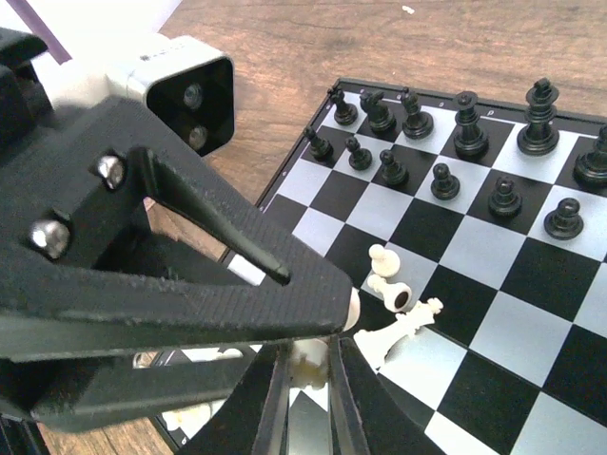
Give me the depth of point <342, 356>.
Looks like 79 millimeters.

So how far away from us is point <496, 407> in this picture?
About 161 millimeters from the camera.

60 millimeters — is point <63, 154> closer than that to the camera? True or false?
False.

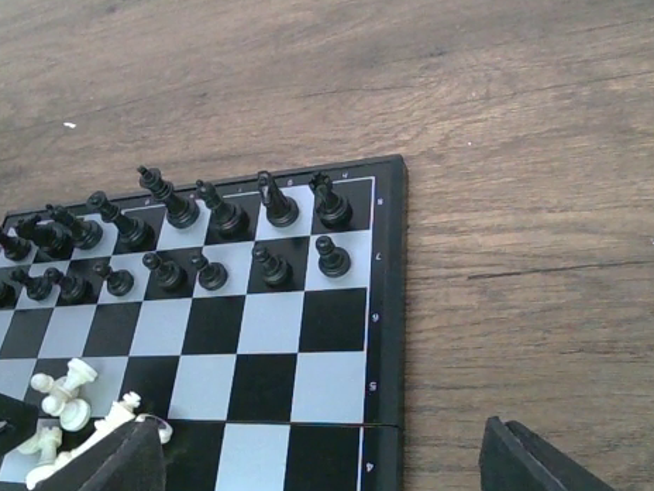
Give me the depth of point <17, 158>.
Looks like 438 millimeters.

So how far away from us is point <412, 323> in this picture?
About 262 millimeters from the camera.

870 millimeters — is point <176, 127> closer than that to the camera? True or false?
True.

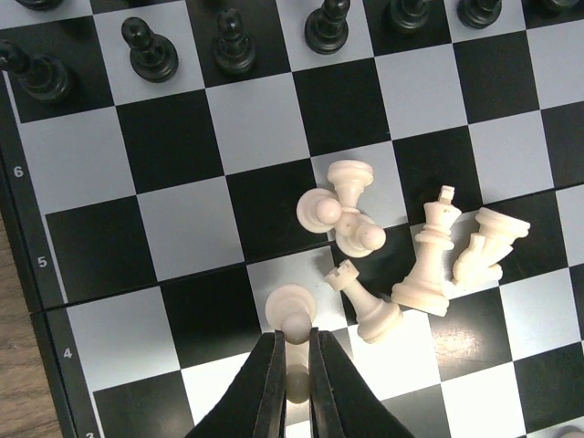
Give me the depth of point <293, 176>.
Looks like 131 millimeters.

So how far away from us is point <129, 232> in this picture?
About 125 millimeters from the camera.

90 millimeters — is point <71, 425> closer than that to the camera? True or false?
False.

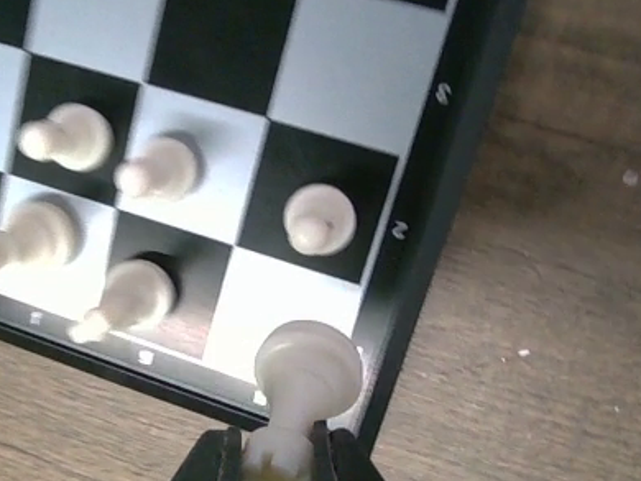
Give me the depth of point <599, 140>.
Looks like 156 millimeters.

So how far away from us is point <268, 87> in this picture?
About 147 millimeters from the camera.

100 millimeters — is point <553, 191> closer than that to the camera? True or false?
False.

